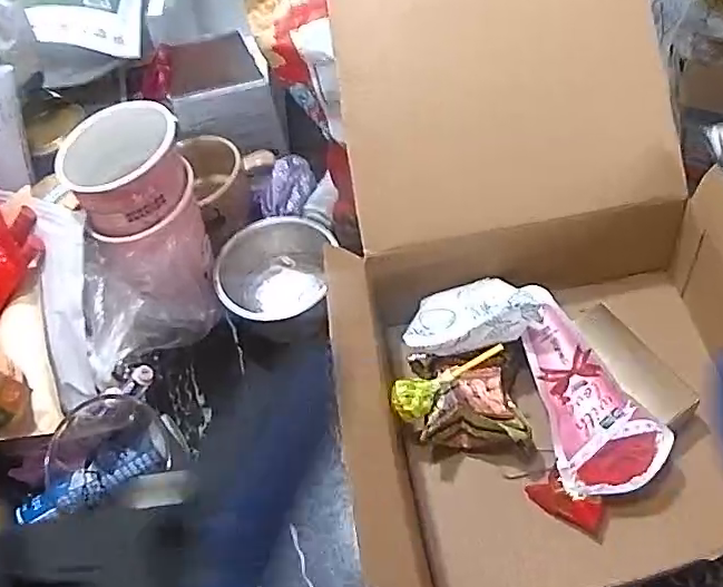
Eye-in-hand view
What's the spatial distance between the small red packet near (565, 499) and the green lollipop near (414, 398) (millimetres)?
Looks like 110 mm.
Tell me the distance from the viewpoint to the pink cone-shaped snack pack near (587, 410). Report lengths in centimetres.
The depth is 40.0 cm.
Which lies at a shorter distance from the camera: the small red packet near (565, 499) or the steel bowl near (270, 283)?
It's the small red packet.
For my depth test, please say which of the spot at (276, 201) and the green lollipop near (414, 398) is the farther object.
The spot at (276, 201) lies farther out.
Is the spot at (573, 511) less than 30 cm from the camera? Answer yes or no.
No
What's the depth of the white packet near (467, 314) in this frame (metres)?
It's 0.422 m away.
